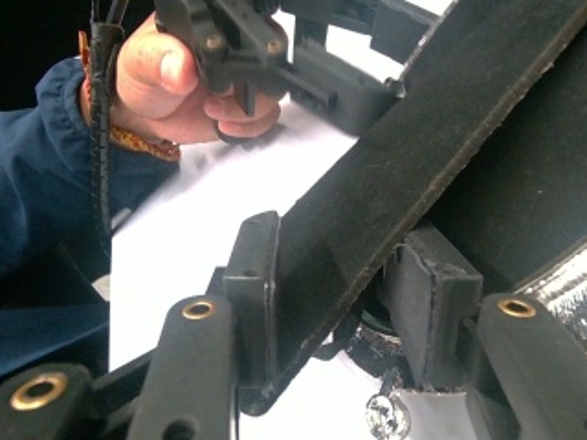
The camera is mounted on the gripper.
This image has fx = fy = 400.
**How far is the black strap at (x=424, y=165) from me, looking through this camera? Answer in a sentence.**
From where the picture was taken, the black strap at (x=424, y=165) is about 8.7 cm away.

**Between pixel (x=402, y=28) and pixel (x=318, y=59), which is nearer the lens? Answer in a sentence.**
Out of pixel (x=318, y=59) and pixel (x=402, y=28), closest to the camera is pixel (x=318, y=59).

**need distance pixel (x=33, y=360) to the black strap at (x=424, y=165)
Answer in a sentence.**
The Euclidean distance from pixel (x=33, y=360) to the black strap at (x=424, y=165) measures 27.7 cm.

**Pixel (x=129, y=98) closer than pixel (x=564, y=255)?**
No

